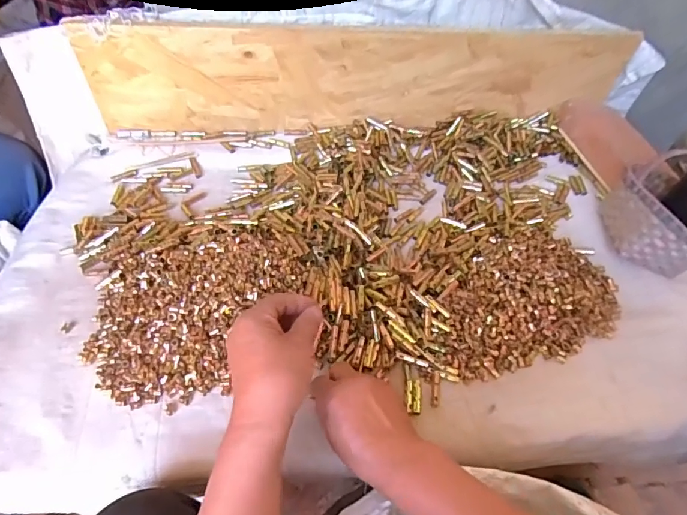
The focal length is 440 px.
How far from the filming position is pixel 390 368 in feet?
1.685

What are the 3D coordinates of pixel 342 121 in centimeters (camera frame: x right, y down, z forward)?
(-0.2, -24.6, 79.8)

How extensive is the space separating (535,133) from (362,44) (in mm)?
365

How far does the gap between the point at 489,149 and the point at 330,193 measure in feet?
1.032

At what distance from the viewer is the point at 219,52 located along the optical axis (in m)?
0.675

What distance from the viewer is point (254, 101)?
758mm

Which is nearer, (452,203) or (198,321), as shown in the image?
(198,321)

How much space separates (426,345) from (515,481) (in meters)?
0.164

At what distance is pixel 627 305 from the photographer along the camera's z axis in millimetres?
595

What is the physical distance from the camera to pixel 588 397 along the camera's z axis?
516 millimetres

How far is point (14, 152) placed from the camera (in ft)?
2.350

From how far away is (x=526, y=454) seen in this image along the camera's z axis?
0.478 m

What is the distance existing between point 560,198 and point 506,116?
20.3 centimetres

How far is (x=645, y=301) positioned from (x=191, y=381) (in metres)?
0.591

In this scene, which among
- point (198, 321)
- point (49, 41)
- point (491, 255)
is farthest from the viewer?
point (49, 41)

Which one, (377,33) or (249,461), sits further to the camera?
(377,33)

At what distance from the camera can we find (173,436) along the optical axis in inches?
18.16

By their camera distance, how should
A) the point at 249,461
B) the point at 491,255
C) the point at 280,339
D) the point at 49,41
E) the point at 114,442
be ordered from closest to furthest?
1. the point at 249,461
2. the point at 280,339
3. the point at 114,442
4. the point at 491,255
5. the point at 49,41

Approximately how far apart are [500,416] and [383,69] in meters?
0.555

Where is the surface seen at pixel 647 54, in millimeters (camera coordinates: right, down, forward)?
(515, -345, 750)

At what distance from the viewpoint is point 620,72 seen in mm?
774

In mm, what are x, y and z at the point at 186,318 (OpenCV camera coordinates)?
(-187, 73, 525)

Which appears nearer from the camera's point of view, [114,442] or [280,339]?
[280,339]
